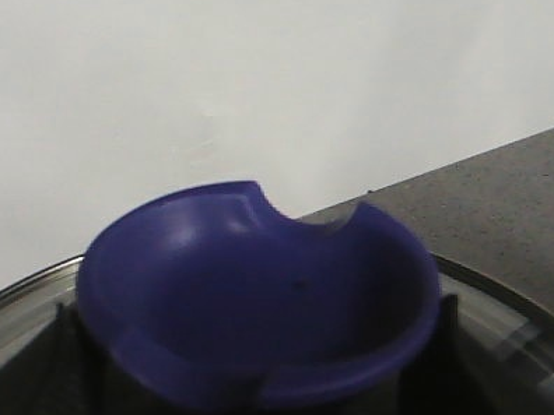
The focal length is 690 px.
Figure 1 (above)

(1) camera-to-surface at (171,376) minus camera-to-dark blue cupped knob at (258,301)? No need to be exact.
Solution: roughly -26 millimetres
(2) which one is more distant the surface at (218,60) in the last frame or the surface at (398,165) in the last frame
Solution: the surface at (398,165) in the last frame
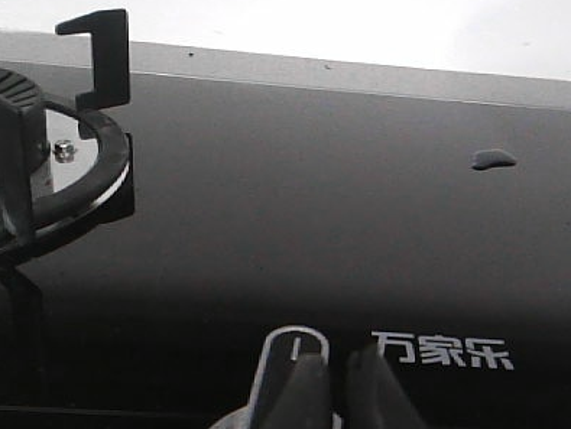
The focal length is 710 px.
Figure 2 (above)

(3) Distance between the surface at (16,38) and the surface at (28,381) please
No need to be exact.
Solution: roughly 387 millimetres
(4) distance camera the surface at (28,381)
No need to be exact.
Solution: roughly 215 millimetres
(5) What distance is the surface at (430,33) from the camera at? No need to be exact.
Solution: roughly 546 millimetres
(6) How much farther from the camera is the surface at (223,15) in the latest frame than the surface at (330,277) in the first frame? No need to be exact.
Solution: 426 millimetres
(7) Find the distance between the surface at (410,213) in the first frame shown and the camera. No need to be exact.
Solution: roughly 514 millimetres
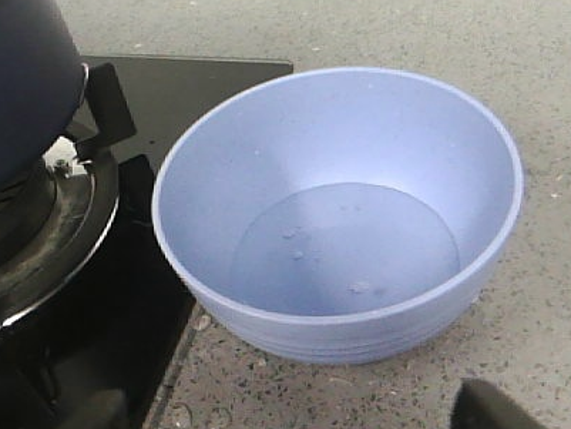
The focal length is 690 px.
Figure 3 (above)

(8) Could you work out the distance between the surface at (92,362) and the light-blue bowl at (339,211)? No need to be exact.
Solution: roughly 137 millimetres
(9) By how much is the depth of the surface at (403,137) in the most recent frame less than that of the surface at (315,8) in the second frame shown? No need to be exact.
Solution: 208 millimetres
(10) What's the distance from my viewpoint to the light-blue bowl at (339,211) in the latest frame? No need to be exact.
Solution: roughly 346 millimetres
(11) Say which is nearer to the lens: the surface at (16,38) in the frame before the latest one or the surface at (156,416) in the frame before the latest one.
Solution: the surface at (156,416) in the frame before the latest one
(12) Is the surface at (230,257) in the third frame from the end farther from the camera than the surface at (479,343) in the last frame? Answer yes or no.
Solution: no
